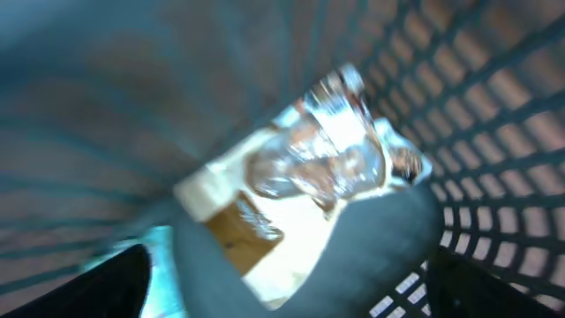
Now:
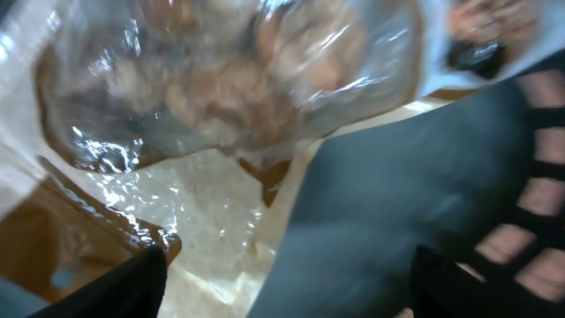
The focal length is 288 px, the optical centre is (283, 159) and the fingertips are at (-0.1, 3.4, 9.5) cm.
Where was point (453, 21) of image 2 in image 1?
[395, 159]
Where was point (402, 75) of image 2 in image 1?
[378, 176]
